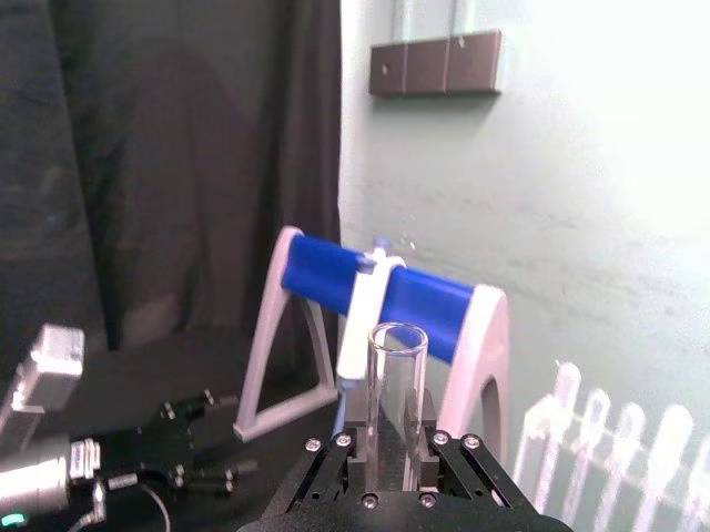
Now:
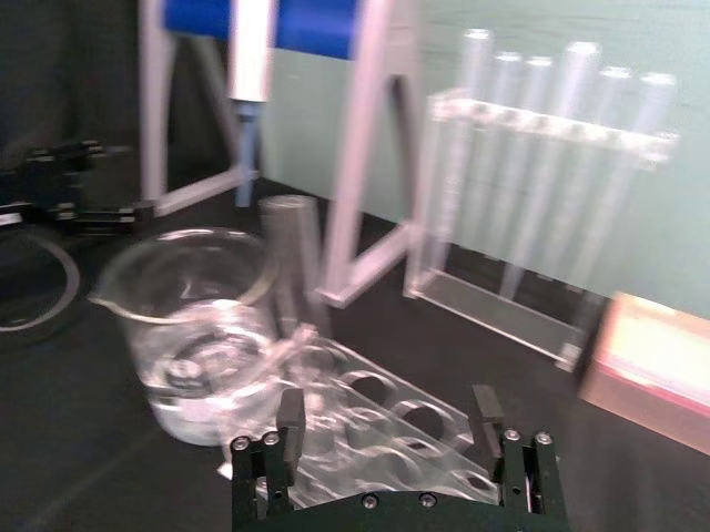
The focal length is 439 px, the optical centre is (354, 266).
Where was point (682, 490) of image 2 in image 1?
out of view
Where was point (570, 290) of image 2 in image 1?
out of view
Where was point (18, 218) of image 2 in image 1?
[136, 479]
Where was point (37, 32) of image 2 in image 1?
[177, 253]
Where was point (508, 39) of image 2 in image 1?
[587, 287]
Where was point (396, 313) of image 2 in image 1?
out of view
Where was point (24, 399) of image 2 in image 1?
out of view
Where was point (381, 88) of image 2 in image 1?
[475, 395]
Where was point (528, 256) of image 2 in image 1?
[620, 502]
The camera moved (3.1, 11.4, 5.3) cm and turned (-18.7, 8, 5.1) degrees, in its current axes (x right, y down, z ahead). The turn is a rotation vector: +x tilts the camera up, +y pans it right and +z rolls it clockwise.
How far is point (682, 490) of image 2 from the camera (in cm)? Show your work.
Same point in image 1: out of view, so can't triangulate
Estimated depth ≈ 28.1 cm
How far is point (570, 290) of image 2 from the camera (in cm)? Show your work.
Same point in image 1: out of view, so can't triangulate
Estimated depth ≈ 44.8 cm
